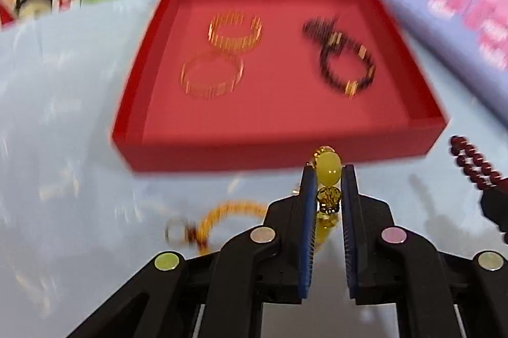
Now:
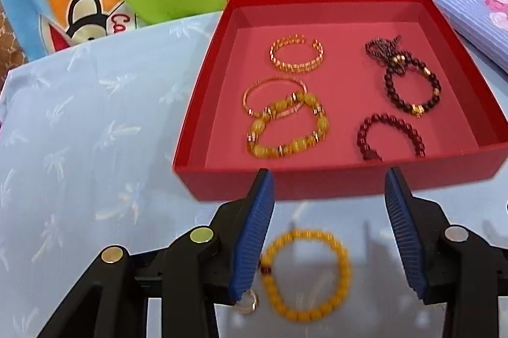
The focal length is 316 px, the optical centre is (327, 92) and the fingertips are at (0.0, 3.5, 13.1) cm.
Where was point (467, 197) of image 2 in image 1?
[399, 174]
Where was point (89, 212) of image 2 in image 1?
[33, 189]
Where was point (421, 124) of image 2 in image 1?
[353, 102]
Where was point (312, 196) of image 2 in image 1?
[246, 169]
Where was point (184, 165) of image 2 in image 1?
[122, 139]
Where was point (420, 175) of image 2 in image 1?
[351, 150]
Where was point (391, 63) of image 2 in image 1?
[327, 43]
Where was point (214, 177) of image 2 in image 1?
[151, 151]
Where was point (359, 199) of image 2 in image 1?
[292, 173]
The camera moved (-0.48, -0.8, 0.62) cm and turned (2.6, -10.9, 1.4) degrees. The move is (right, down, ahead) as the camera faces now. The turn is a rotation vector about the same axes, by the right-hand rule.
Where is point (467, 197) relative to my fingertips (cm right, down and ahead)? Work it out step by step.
Same point in image 1: (399, 174)
Lens distortion: too large to triangulate
Depth by eye: about 22.2 cm
Right of the camera: about 11.0 cm
Down from the camera: about 8.3 cm
Offset = (right, down, depth) - fingertips = (11.0, 8.3, 22.2) - (0.0, 3.5, 13.1) = (11.0, 4.8, 9.1) cm
Between the fingers? no
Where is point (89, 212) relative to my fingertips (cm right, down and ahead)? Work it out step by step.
Same point in image 1: (33, 189)
Lens distortion: too large to triangulate
Depth by eye: about 20.3 cm
Right of the camera: about -20.9 cm
Down from the camera: about 10.6 cm
Offset = (right, down, depth) - fingertips = (-20.9, 10.6, 20.3) - (0.0, 3.5, 13.1) = (-20.9, 7.1, 7.2) cm
Between the fingers? no
